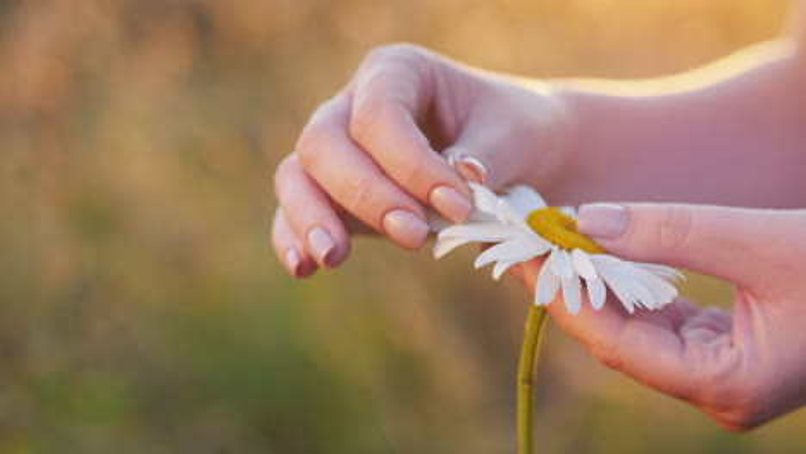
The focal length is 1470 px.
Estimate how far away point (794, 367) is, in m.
0.380
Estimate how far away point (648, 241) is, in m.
0.377
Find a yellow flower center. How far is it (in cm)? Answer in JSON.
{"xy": [560, 231], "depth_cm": 37.3}
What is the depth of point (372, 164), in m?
0.410
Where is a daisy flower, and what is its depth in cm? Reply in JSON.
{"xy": [560, 251], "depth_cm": 36.8}
